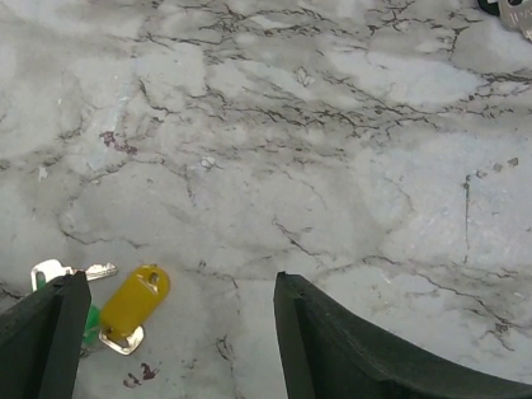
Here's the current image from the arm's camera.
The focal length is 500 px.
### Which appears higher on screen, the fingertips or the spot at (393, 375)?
The fingertips.

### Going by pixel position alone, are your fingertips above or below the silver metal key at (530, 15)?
Below.

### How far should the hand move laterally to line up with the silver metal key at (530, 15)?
6.7 inches right.

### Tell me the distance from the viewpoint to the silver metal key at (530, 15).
9.5 inches.

